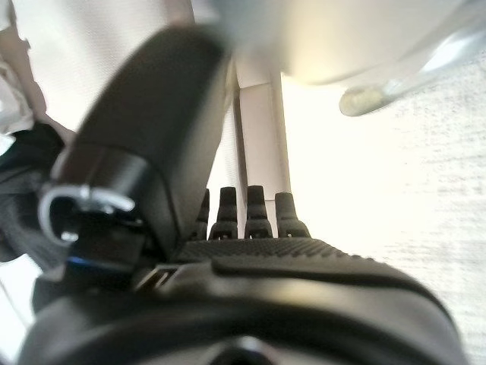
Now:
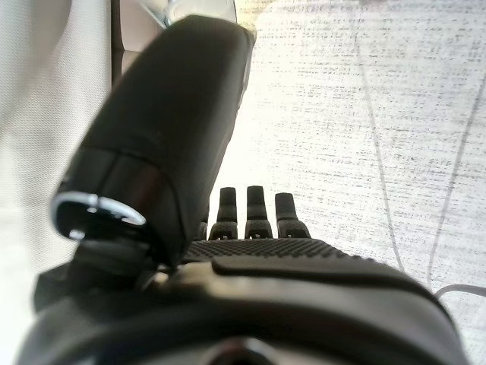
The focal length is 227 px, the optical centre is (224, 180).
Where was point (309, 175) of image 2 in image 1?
[456, 165]
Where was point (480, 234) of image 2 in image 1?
out of view
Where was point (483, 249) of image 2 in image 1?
out of view
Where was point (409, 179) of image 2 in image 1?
out of view
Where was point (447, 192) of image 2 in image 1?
out of view
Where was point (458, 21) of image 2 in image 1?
out of view
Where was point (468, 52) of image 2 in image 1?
out of view
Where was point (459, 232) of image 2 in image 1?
out of view
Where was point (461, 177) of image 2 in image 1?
out of view
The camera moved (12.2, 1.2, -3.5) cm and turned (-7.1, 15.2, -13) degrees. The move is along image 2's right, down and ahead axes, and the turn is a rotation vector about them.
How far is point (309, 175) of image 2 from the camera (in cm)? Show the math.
Match in image 1: (456, 165)
Lens distortion: small
With the camera's turn undone = (456, 165) rotated by (7.1, -15.2, 13) degrees = (359, 179)
Shift in x = 359 - 309 = 50 px
Pixels from centre = 359 - 224 = 135 px
Depth = (focal length * move right - pixels from centre * move ahead) / shift = (227 * 12.2 - 135 * (-3.5)) / 50 = (2769.4 - (-472.5)) / 50 = 3241.9 / 50 = 64.8 cm
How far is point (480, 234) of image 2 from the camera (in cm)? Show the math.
Match in image 1: out of view, so can't triangulate
Depth ≈ 55.3 cm
